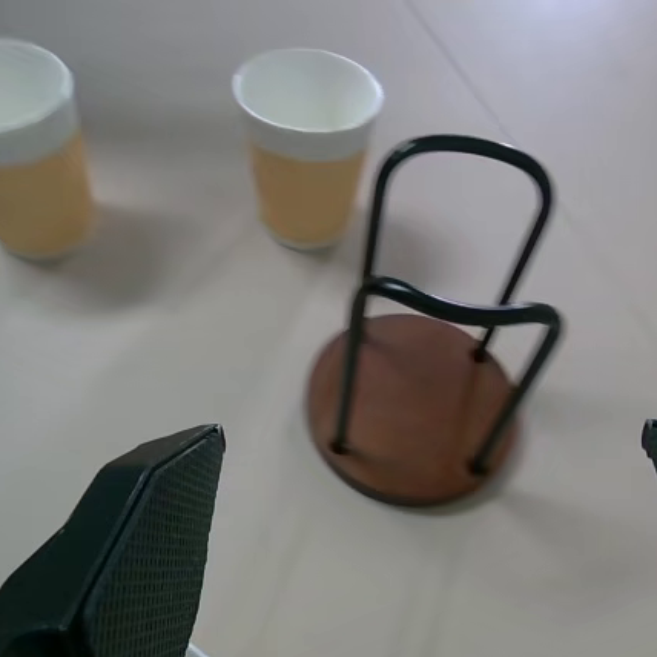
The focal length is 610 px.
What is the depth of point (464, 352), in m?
0.313
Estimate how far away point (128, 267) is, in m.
0.323
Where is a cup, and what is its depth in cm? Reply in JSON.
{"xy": [309, 100], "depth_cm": 32.7}
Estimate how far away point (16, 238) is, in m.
0.303
